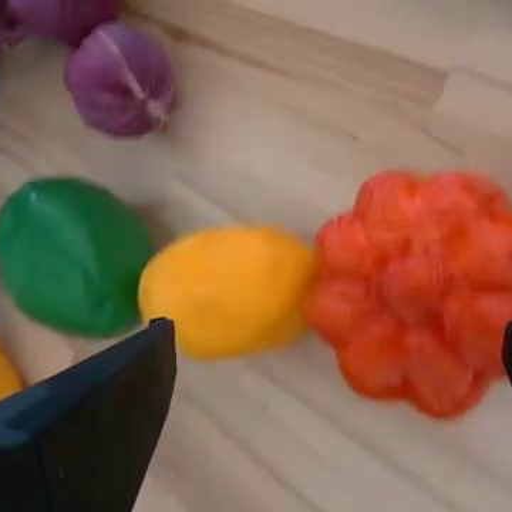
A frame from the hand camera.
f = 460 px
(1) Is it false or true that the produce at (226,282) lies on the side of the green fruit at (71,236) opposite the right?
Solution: false
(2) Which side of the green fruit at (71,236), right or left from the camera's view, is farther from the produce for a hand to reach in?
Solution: left
